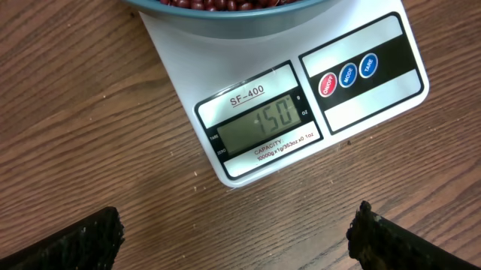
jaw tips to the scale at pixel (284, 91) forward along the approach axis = 8.2 cm
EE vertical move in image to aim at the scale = up
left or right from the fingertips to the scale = right
